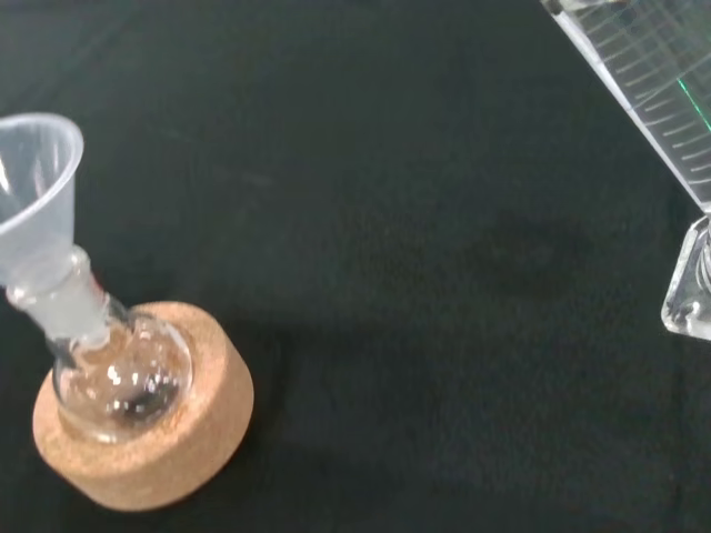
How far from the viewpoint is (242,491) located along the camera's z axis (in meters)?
0.250

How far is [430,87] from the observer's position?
0.404 m

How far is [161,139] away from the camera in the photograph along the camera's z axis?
43.8 cm

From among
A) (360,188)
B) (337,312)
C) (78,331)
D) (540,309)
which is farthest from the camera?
(360,188)

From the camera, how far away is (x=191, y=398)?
24.6 centimetres

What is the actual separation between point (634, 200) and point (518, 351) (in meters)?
0.095

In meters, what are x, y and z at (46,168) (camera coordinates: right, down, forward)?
(-0.095, -0.030, 0.208)

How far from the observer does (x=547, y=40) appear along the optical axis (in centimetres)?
40.8

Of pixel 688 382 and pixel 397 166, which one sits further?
pixel 397 166

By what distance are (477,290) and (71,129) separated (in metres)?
0.168

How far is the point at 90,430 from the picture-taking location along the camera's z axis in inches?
9.36

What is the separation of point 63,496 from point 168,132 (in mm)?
248

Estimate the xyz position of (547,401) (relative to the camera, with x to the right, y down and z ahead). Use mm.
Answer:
(68, 48, 246)

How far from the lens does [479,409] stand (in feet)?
0.820

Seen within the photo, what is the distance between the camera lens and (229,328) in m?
0.308

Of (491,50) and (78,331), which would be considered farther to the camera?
(491,50)

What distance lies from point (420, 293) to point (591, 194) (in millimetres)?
92

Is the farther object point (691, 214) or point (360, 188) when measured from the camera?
point (360, 188)

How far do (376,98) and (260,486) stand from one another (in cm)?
24.8

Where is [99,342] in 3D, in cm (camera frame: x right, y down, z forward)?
(-8.8, 2.5, 23.2)

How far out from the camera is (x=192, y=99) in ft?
1.521

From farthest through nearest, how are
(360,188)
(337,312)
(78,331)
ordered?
1. (360,188)
2. (337,312)
3. (78,331)

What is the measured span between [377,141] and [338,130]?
2.9cm
